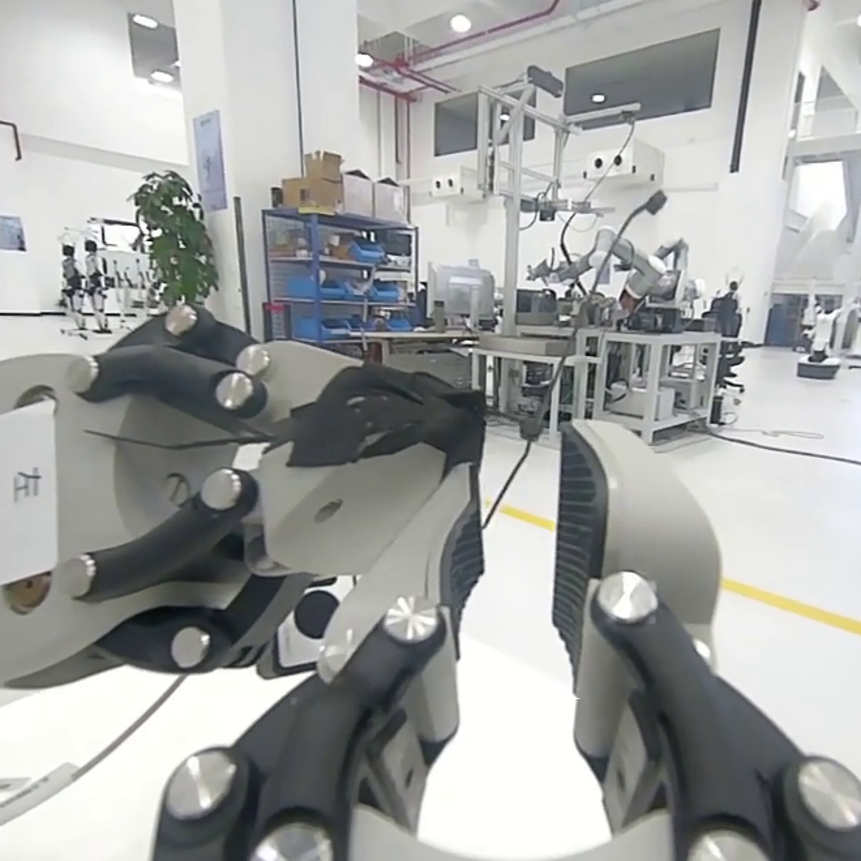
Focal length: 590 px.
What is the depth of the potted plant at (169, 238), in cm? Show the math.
Real span ≈ 47.2 cm
Opposite edges: (144, 245), (206, 230)
Span in the image = √((206 - 144)² + (245 - 230)²) = 64 px
Depth = focal length × real span / span in the image = 590 × 47.2 / 64 = 435.1 cm
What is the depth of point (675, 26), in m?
5.998
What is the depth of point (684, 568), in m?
0.097
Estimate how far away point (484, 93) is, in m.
3.896
